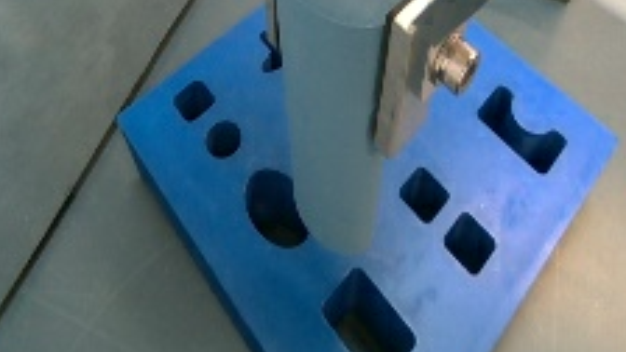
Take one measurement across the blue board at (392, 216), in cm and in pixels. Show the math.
Actual span ~ 23.8 cm
Edges: (235, 318), (571, 102)
Span in pixels = sqrt((571 - 235)**2 + (318 - 102)**2) = 399 px
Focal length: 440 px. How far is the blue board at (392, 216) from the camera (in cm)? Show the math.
Distance = focal length * actual span / span in pixels = 440 * 23.8 / 399 = 26.2 cm
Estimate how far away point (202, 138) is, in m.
0.274
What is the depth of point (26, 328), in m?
0.271
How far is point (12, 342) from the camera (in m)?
0.267
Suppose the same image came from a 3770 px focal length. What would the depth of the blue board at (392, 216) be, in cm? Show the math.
Distance = focal length * actual span / span in pixels = 3770 * 23.8 / 399 = 224.9 cm
